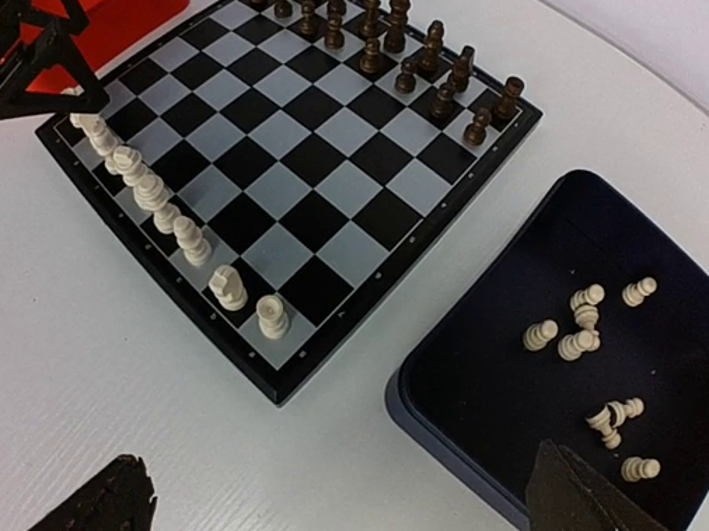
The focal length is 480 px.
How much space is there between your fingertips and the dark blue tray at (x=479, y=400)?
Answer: 19cm
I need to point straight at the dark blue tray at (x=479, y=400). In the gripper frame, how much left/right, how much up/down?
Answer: right 8cm / down 11cm
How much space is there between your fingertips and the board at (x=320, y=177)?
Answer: 23cm
